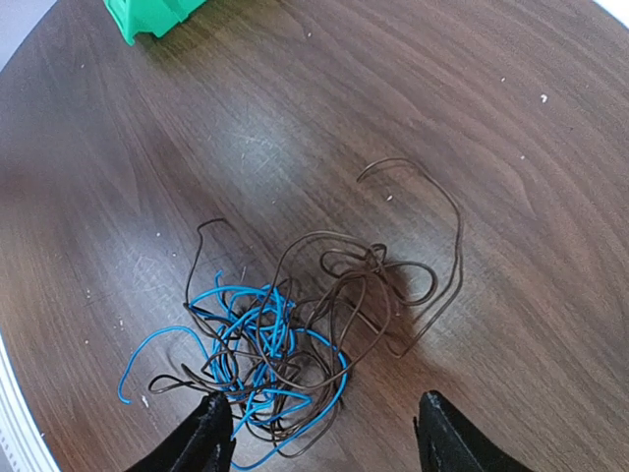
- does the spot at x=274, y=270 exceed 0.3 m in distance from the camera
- no
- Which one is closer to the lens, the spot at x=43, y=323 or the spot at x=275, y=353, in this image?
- the spot at x=275, y=353
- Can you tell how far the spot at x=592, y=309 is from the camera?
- 0.15 m
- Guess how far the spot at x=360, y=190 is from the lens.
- 0.20 m
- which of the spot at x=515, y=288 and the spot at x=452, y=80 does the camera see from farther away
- the spot at x=452, y=80
